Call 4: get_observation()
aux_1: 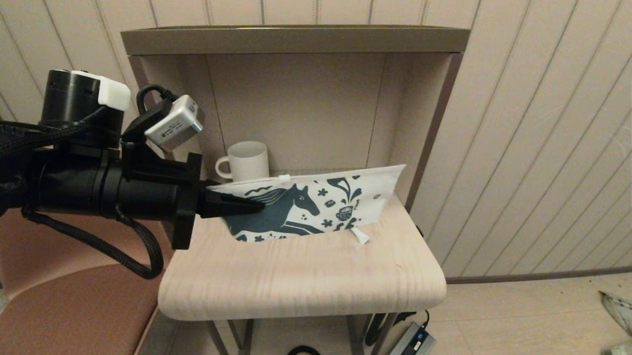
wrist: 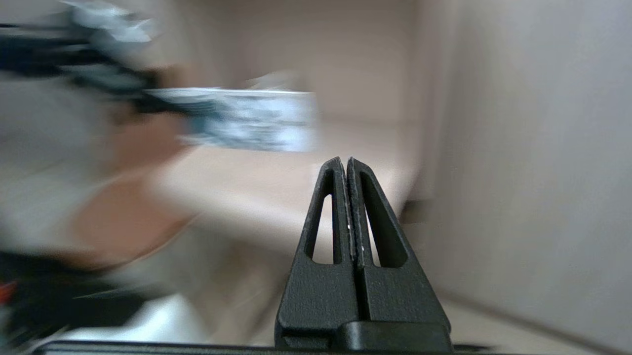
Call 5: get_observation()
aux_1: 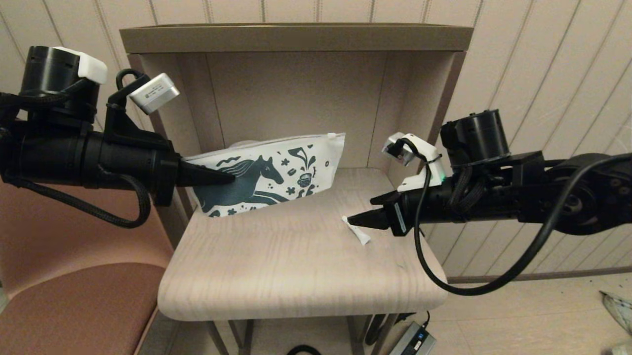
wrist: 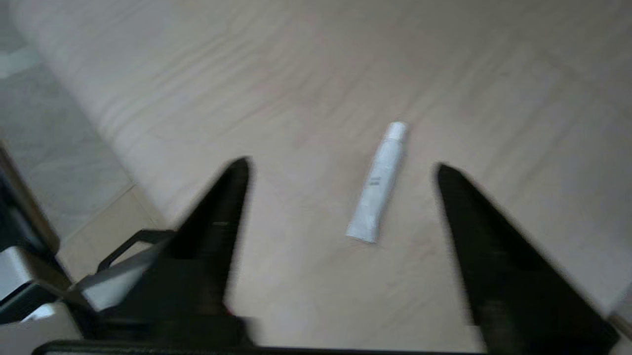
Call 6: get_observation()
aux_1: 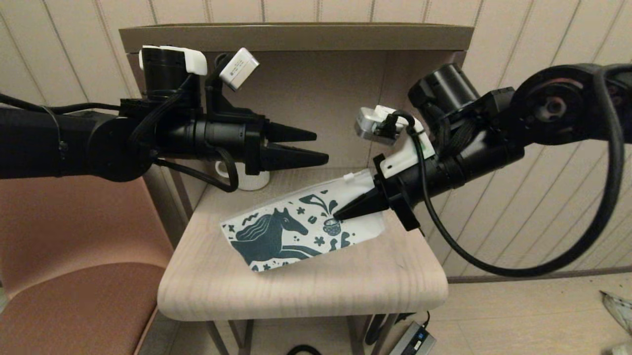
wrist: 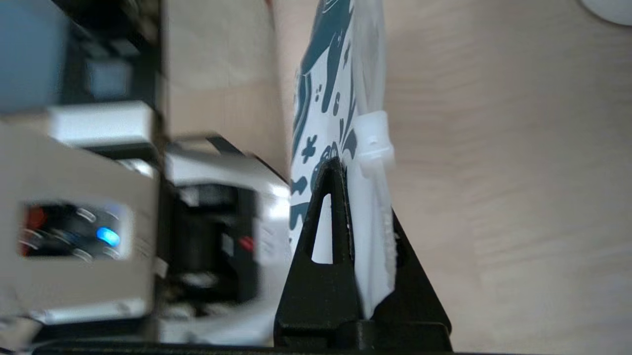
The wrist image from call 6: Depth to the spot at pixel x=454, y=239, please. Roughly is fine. 23 cm
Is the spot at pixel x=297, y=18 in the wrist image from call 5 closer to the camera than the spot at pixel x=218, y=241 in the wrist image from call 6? Yes
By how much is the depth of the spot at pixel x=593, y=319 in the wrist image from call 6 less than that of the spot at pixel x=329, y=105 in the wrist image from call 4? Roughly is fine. 52 cm
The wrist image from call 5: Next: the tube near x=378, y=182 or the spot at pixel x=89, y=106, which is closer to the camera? The tube near x=378, y=182
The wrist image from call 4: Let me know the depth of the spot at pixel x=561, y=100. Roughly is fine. 52 cm
